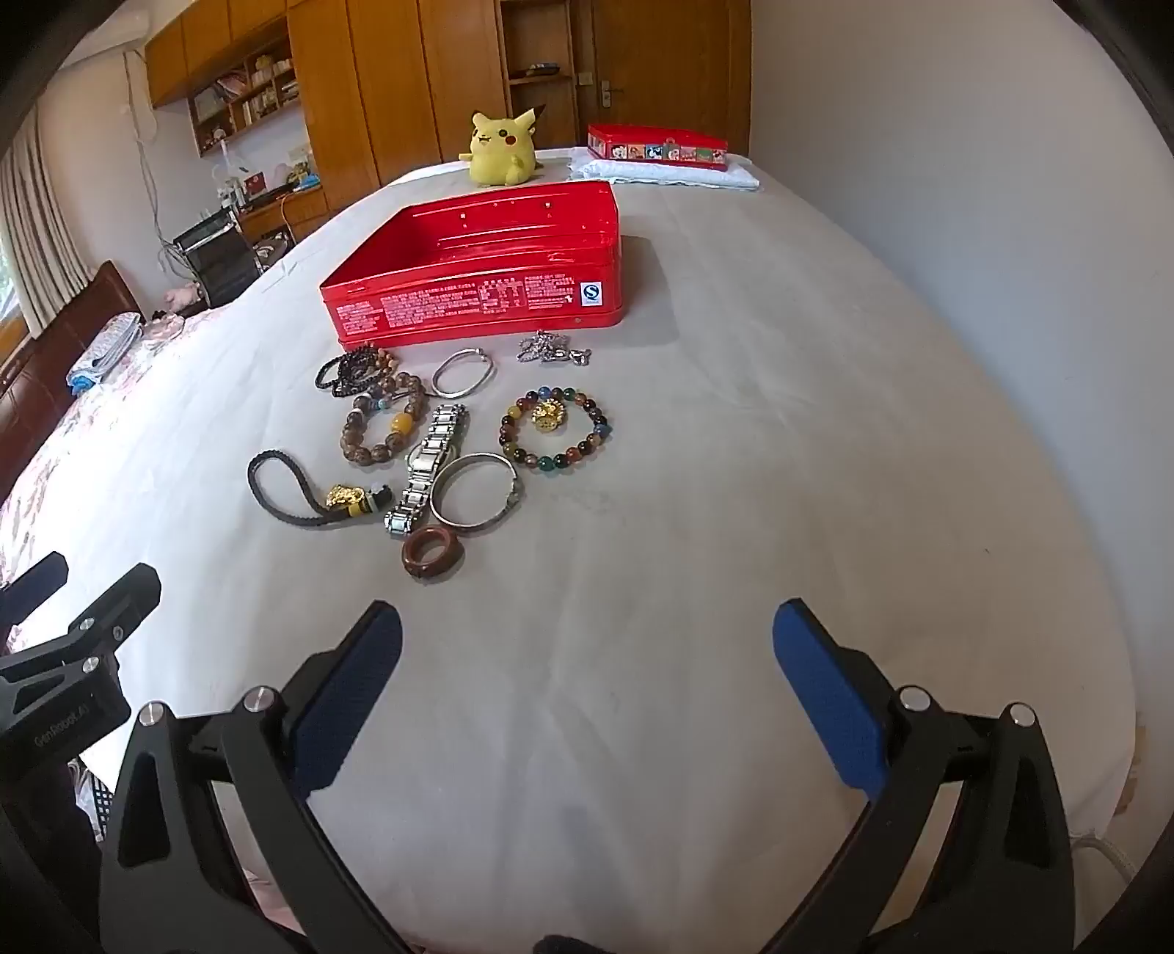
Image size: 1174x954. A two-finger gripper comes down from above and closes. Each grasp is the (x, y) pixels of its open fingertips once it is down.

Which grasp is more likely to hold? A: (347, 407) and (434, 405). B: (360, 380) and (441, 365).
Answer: A

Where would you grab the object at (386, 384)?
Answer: [[337, 423], [434, 412]]

